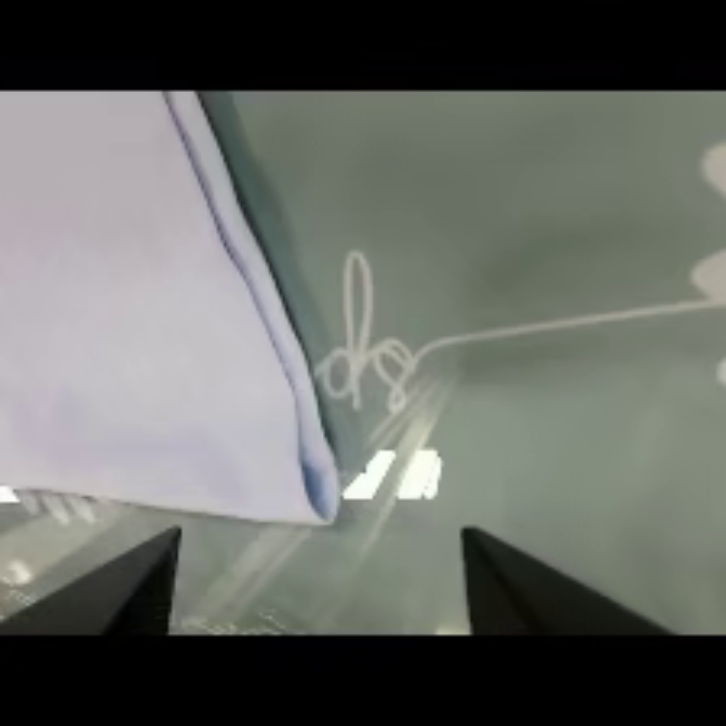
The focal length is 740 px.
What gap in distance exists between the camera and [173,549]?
0.186 metres

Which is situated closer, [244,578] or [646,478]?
[646,478]

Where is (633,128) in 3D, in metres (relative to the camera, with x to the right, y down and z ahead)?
(0.060, -0.052, 0.142)

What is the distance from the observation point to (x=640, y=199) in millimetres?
148

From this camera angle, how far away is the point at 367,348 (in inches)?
8.04

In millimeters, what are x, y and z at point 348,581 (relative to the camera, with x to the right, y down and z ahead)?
(12, 64, 268)

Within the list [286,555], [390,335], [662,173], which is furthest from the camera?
[286,555]

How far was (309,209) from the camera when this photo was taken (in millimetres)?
189

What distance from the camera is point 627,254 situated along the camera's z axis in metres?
0.155

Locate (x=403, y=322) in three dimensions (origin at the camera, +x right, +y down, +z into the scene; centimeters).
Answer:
(2.3, -2.1, 19.3)

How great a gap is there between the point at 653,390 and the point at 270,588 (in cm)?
17.7

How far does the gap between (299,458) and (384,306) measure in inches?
2.66

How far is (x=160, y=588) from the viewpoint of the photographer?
17.6 cm

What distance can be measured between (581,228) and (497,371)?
4.3cm

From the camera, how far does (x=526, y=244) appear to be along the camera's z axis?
0.165 m

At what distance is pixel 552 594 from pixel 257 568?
0.534 ft

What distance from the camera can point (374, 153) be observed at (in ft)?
0.562

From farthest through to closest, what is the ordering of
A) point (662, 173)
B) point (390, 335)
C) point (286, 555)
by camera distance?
point (286, 555)
point (390, 335)
point (662, 173)

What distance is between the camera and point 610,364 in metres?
0.170

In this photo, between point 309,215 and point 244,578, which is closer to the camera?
point 309,215

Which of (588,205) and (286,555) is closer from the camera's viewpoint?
(588,205)

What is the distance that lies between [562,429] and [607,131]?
0.240ft

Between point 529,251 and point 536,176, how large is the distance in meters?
0.017
